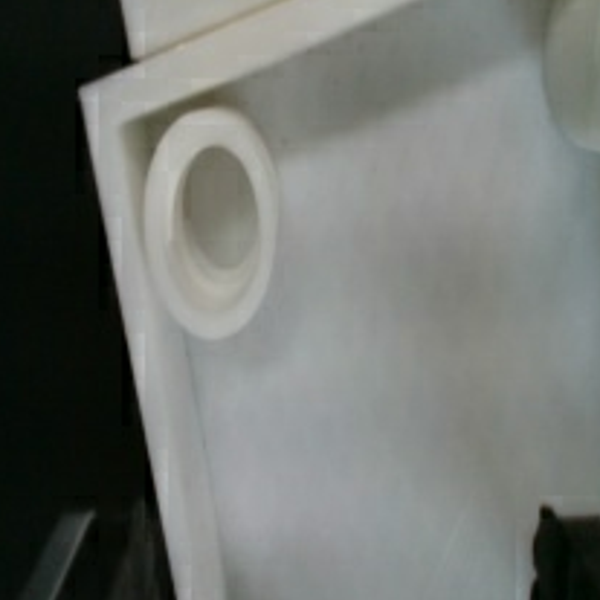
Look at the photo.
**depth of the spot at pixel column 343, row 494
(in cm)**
From the viewpoint of this photo, the spot at pixel column 343, row 494 is 15.4 cm away.

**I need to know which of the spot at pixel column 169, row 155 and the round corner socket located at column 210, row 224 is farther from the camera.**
Between the spot at pixel column 169, row 155 and the round corner socket located at column 210, row 224, the object deeper in the scene is the round corner socket located at column 210, row 224.

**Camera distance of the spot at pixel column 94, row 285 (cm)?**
The spot at pixel column 94, row 285 has a depth from the camera of 14.7 cm.

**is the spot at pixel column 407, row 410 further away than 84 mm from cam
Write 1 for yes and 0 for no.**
1

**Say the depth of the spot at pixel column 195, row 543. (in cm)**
Along the camera's viewing axis, the spot at pixel column 195, row 543 is 13.6 cm out.

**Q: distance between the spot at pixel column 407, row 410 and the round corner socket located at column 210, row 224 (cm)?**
A string stretched from the spot at pixel column 407, row 410 to the round corner socket located at column 210, row 224 would measure 7.1 cm.

